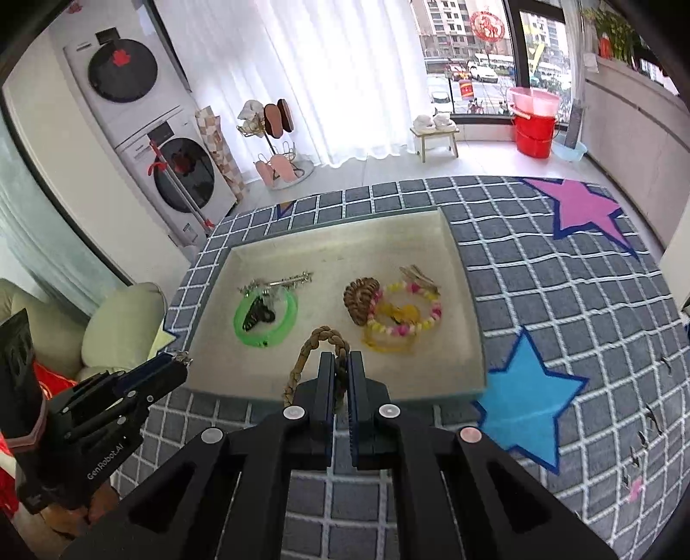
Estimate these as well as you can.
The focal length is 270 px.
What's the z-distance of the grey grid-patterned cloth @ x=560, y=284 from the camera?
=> Maybe 205 millimetres.
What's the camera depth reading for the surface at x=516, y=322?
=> It's about 204 millimetres away.
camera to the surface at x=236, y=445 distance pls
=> The surface at x=236, y=445 sits about 65 millimetres away.
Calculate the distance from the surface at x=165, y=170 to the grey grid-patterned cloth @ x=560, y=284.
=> Around 1352 millimetres.
